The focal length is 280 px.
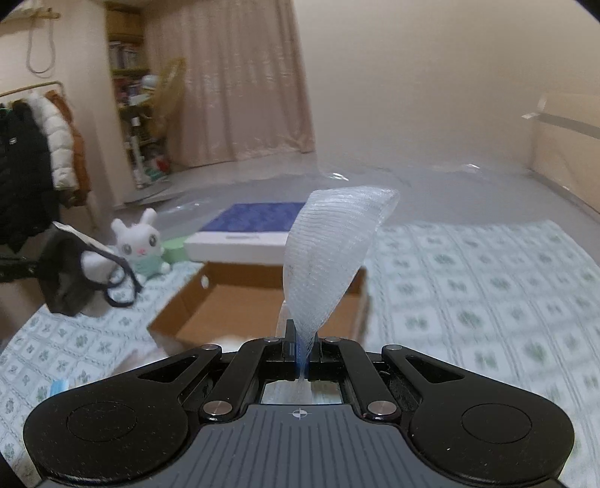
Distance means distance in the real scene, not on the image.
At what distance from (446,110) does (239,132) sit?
5.050 feet

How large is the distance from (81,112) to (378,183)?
1.905 metres

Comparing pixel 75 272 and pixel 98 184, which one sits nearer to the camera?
pixel 75 272

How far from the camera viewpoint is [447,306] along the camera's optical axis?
428 millimetres

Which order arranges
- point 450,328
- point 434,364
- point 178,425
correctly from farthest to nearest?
point 450,328
point 434,364
point 178,425

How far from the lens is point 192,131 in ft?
6.825

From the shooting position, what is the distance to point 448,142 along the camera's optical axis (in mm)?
1160

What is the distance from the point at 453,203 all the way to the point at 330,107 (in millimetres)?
751

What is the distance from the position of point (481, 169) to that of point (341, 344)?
4.506 ft

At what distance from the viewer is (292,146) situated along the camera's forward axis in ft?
6.744

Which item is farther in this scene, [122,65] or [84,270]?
[122,65]

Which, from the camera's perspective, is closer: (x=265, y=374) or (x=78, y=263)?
(x=265, y=374)

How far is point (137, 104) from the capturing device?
145.5 centimetres

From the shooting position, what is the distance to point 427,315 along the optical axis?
420 mm

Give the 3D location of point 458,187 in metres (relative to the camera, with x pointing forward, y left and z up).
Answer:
(0.924, -0.612, 0.277)

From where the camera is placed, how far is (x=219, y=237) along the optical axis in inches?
27.27

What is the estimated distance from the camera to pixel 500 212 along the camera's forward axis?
71.1 cm

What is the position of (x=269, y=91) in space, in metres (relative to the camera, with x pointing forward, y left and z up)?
(1.845, 0.218, 1.273)

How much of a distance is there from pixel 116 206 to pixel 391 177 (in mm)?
1793

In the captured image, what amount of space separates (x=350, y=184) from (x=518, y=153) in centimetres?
101.8

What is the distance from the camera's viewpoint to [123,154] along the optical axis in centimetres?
170.5

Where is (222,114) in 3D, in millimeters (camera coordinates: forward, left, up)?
(1969, 603, 1159)

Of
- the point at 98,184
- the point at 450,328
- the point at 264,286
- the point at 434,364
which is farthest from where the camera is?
the point at 98,184
